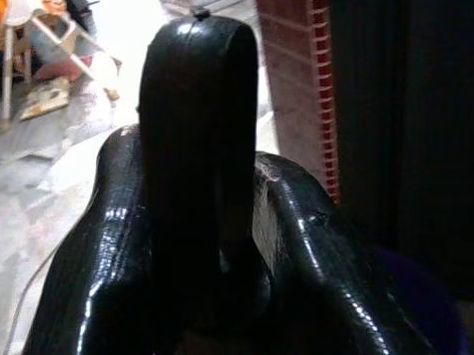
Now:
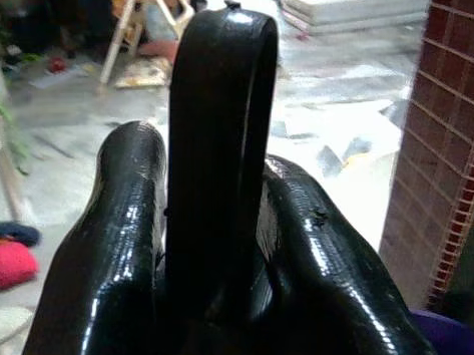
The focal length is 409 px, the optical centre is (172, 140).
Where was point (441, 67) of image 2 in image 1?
[277, 36]
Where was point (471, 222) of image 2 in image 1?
[338, 157]
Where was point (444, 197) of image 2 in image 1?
[313, 143]
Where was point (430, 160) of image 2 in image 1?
[295, 115]
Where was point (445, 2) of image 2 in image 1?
out of view
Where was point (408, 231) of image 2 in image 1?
hidden
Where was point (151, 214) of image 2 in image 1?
on the gripper
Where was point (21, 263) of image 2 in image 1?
out of view
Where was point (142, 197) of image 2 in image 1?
on the gripper
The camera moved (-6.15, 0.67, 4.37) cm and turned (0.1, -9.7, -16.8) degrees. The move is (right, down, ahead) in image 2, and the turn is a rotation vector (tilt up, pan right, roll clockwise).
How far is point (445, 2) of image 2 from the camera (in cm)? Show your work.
In image 1: out of view, so can't triangulate
Estimated depth ≈ 53.5 cm
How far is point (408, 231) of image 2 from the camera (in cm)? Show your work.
In image 1: hidden, so can't triangulate
Estimated depth ≈ 68.7 cm
